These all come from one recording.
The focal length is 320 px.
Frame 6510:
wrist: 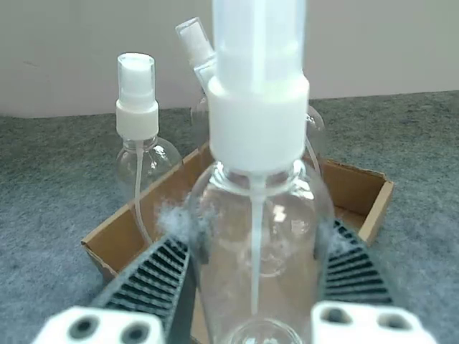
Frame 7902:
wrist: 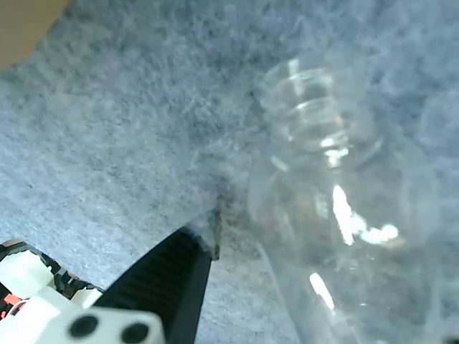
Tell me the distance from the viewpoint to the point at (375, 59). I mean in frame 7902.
7.3cm
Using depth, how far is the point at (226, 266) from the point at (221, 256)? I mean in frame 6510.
0.3cm
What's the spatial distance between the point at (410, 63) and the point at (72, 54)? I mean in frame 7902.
9.8cm
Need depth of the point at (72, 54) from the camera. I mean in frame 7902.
10.5cm
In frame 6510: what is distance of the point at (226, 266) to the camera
8.3cm
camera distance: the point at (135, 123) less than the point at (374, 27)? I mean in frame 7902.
no
